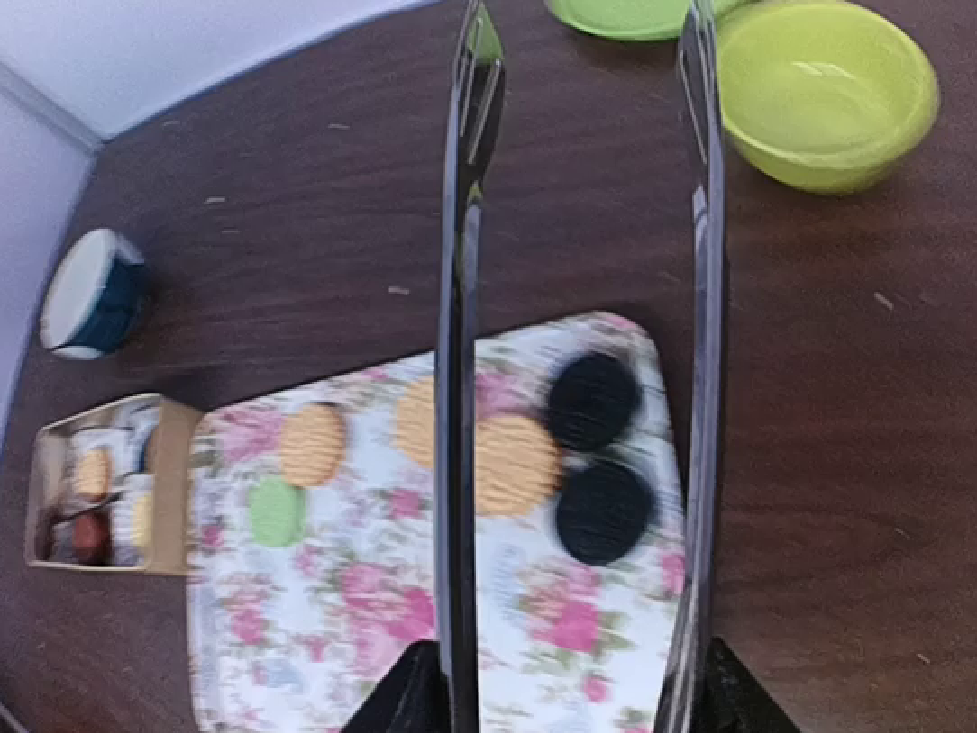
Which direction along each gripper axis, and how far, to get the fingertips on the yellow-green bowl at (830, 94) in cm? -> Shift 14.4 cm right, 9.3 cm up and 25.5 cm forward.
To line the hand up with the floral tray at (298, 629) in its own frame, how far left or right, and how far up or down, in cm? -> In the gripper's frame, pointing the fingers straight at the floral tray at (298, 629) calls for a shift of 14.8 cm left and 18.1 cm down.
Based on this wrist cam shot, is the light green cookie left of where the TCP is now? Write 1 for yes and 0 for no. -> 1
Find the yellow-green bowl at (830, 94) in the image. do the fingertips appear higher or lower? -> In the image, the fingertips appear lower than the yellow-green bowl at (830, 94).
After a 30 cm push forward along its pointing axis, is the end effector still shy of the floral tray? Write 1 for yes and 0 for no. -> 0
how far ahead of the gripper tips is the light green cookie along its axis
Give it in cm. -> Approx. 19.9 cm.
